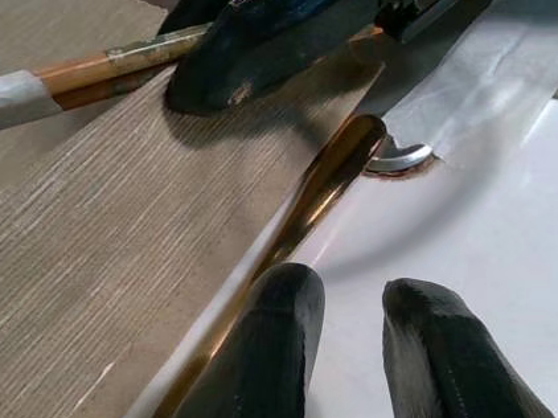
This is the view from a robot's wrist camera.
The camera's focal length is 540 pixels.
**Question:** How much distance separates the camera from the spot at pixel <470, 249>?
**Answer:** Roughly 15.4 centimeters.

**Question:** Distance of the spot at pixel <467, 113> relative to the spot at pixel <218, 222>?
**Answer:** Roughly 9.8 centimeters.

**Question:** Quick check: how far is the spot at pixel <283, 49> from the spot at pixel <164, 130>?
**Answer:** Roughly 3.9 centimeters.

